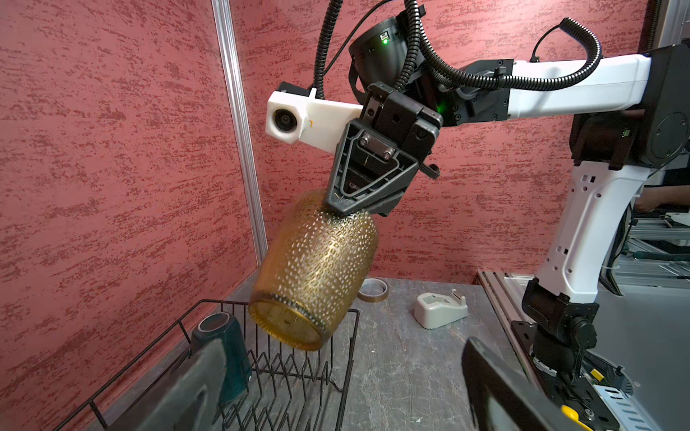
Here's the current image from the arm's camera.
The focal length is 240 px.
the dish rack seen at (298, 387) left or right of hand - Left.
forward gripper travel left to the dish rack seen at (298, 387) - 19.9 cm.
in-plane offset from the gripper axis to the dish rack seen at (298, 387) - Left: 7.5 cm, down: 36.8 cm.
